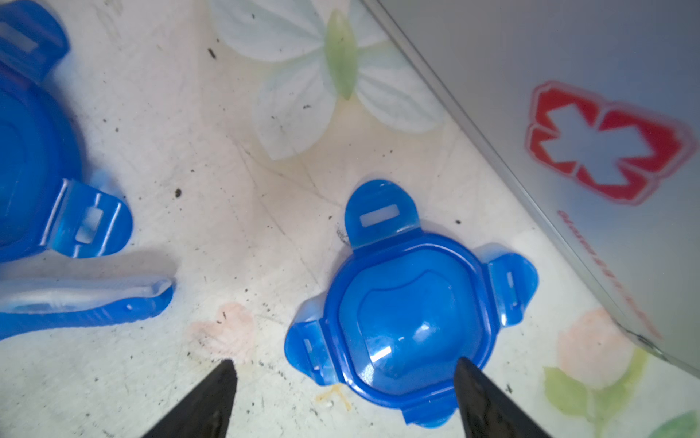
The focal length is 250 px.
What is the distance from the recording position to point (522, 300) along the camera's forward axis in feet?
0.41

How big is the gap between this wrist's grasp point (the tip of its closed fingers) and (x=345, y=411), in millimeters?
66

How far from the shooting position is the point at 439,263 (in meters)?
0.12

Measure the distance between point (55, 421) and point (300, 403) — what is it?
143mm

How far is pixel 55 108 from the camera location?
104 millimetres

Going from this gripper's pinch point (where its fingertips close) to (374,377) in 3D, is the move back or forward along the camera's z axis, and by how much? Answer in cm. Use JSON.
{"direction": "forward", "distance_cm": 3.3}

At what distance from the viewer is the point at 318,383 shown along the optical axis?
0.426 ft

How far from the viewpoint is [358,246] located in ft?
0.39

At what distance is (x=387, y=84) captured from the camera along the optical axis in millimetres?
111

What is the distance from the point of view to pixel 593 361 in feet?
0.45

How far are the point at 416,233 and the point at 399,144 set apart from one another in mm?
40

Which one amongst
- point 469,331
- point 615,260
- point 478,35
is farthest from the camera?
point 469,331

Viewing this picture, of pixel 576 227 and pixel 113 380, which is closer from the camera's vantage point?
pixel 576 227

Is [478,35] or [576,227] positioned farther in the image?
[576,227]

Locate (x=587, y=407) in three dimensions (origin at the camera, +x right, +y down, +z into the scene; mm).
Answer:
(142, 97, 142)

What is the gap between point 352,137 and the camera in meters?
0.12

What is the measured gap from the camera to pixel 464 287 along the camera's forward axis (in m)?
0.12

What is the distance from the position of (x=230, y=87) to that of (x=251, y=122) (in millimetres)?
16

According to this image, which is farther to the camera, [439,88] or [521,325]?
[521,325]

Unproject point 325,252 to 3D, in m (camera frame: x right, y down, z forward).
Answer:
(-0.009, 0.011, 0.125)

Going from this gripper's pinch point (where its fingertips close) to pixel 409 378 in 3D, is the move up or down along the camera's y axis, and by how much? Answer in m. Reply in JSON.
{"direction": "down", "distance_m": 0.022}

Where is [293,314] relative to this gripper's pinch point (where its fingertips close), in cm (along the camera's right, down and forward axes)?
(-2.7, -0.8, 3.5)

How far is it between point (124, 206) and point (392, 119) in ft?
0.43

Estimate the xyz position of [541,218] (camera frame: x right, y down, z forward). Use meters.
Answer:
(0.091, -0.004, 0.113)

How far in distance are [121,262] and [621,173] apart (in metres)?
0.20

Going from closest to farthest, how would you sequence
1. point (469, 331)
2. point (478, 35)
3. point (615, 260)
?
point (478, 35) < point (615, 260) < point (469, 331)

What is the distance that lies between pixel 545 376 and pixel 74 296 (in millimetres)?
245
